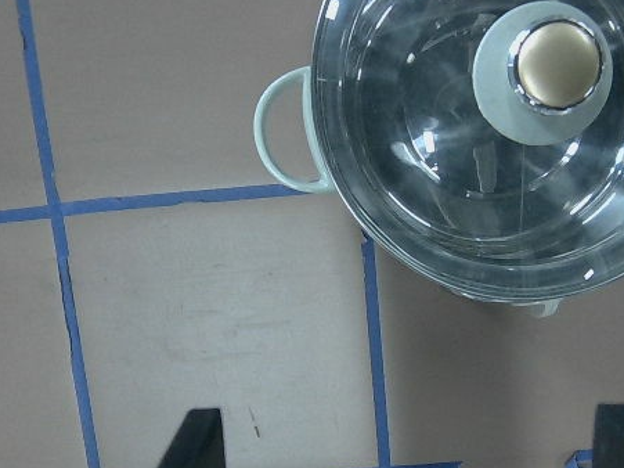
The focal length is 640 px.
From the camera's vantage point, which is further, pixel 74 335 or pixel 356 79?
pixel 74 335

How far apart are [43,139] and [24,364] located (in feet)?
0.58

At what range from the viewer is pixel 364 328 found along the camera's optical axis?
49.6 centimetres

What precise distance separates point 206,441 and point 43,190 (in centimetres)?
42.5

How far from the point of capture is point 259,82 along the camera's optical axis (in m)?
0.50

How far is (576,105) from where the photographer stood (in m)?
0.28

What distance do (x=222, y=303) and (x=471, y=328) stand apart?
0.20 meters

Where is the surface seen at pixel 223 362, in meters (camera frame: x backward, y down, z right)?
(-0.503, 0.100, -0.069)

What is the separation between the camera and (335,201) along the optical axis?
0.50m

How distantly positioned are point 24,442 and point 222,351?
17.4 centimetres

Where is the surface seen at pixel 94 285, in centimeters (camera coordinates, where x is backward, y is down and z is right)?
(-50.8, 4.1, -16.8)

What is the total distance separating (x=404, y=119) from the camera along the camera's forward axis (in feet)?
1.26

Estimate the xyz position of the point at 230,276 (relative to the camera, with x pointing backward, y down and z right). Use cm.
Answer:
(-50.1, 3.3, -6.3)

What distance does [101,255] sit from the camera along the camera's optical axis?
0.51m

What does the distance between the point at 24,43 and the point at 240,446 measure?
34.9cm

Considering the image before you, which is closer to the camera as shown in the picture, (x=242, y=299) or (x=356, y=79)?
(x=356, y=79)

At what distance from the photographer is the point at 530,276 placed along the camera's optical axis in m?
0.36

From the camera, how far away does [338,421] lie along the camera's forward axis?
1.634 ft

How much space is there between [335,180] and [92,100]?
240 mm

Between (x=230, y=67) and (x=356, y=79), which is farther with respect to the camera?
(x=230, y=67)

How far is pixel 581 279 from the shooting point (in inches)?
13.79
